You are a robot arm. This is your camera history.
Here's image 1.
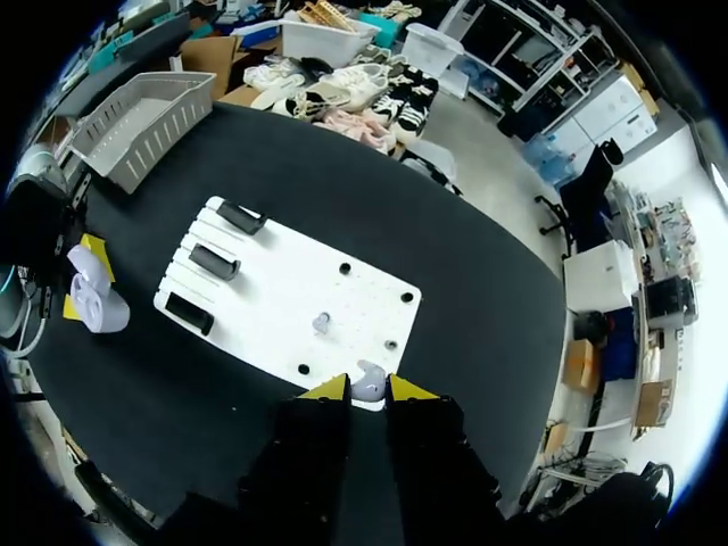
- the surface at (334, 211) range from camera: 298 millimeters
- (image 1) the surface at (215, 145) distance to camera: 270 millimeters
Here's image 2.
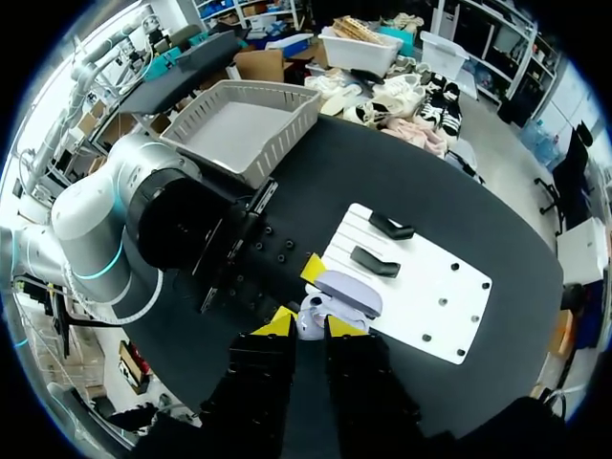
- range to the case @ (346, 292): 119 millimeters
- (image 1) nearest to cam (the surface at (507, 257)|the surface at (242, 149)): the surface at (242, 149)
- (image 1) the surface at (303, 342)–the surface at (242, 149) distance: 293 millimeters
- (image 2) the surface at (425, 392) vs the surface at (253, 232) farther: the surface at (425, 392)
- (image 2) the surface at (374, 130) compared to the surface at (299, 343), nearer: the surface at (299, 343)
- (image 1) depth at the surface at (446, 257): 331 millimeters
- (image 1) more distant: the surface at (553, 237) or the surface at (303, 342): the surface at (553, 237)
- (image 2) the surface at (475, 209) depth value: 295 millimeters
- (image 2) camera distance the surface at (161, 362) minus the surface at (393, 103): -334 millimeters
